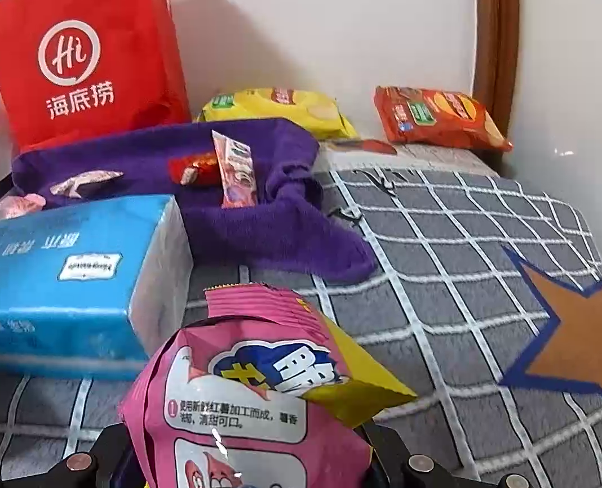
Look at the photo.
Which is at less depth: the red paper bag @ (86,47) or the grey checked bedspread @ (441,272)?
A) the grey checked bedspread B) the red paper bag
A) the grey checked bedspread
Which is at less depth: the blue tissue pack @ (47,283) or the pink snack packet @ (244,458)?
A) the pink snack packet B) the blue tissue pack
A) the pink snack packet
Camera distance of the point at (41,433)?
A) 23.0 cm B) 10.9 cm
B) 10.9 cm
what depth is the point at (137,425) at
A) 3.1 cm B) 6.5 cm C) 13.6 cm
B) 6.5 cm
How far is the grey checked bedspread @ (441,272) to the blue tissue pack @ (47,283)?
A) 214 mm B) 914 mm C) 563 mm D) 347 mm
A) 214 mm
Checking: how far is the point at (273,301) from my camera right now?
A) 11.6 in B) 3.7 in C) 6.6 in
B) 3.7 in
